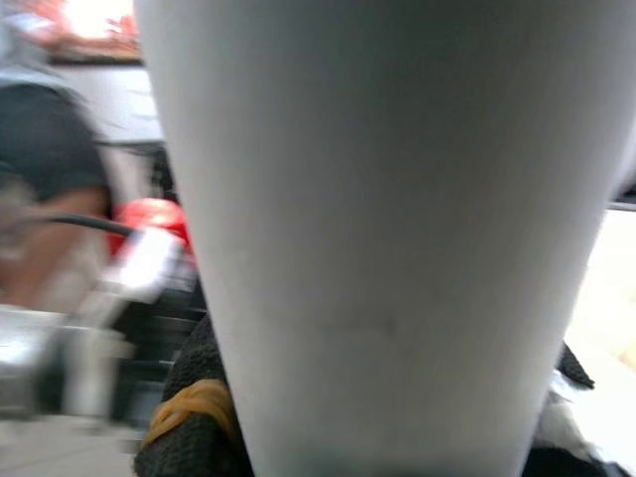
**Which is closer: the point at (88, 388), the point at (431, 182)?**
the point at (431, 182)

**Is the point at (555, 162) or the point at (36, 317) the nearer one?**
the point at (555, 162)

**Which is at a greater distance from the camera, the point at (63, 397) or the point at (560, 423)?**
the point at (63, 397)

